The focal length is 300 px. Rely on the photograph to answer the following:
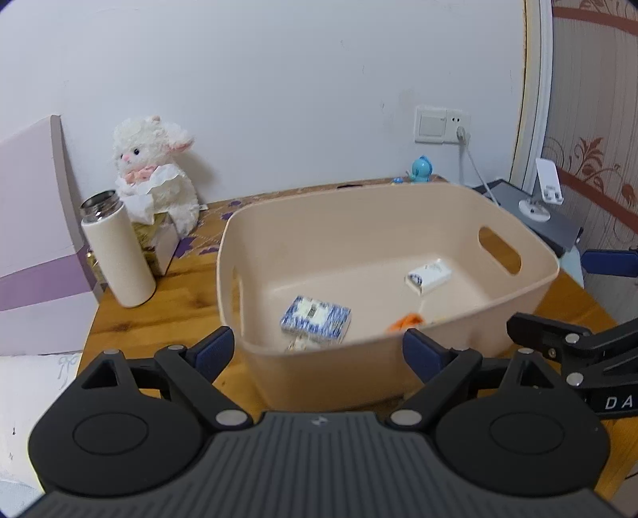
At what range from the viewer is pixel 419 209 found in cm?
36.8

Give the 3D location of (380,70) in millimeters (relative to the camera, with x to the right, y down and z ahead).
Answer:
(132, -412, 540)

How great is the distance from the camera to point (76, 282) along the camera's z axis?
1.602ft

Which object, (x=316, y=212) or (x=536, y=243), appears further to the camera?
(x=316, y=212)

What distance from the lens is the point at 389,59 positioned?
1.732 feet

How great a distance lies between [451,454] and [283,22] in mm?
639

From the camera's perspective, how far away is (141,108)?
0.453 m

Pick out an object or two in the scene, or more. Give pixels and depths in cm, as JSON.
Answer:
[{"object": "phone stand", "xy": [544, 191], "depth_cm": 54.7}, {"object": "blue-and-white patterned box", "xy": [316, 319], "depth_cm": 30.5}, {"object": "tissue box", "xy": [160, 243], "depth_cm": 40.7}, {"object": "white plush lamb", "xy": [154, 167], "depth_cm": 44.0}, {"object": "white pack", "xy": [429, 275], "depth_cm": 36.8}, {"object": "blue toy", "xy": [422, 169], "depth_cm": 61.6}]

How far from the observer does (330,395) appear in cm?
20.5

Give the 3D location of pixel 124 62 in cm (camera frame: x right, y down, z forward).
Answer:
(-37.7, -38.2, 38.3)

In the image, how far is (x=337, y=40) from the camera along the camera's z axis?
0.481 meters

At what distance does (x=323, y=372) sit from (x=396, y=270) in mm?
246

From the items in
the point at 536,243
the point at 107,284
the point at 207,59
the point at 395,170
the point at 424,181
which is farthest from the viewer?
the point at 395,170

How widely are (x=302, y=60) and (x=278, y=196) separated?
0.294 m

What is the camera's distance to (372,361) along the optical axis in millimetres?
181

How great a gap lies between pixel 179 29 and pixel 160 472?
0.631 metres

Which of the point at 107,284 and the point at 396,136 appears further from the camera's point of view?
the point at 396,136

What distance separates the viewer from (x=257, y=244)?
338mm
